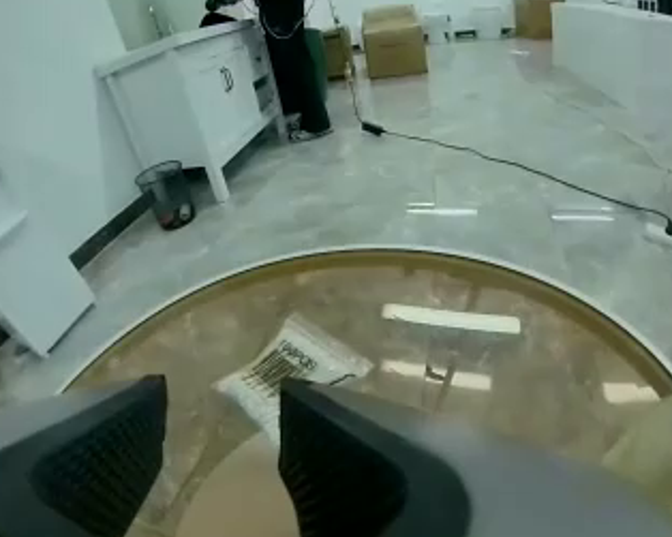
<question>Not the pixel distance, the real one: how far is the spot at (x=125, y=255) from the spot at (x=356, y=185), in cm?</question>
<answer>109.3 cm</answer>
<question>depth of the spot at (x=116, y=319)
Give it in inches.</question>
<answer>37.1 in</answer>
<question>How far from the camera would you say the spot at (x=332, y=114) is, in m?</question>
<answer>2.319 m</answer>
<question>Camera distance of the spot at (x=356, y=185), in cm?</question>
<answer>145.4 cm</answer>
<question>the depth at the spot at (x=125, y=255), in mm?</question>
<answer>1230 mm</answer>
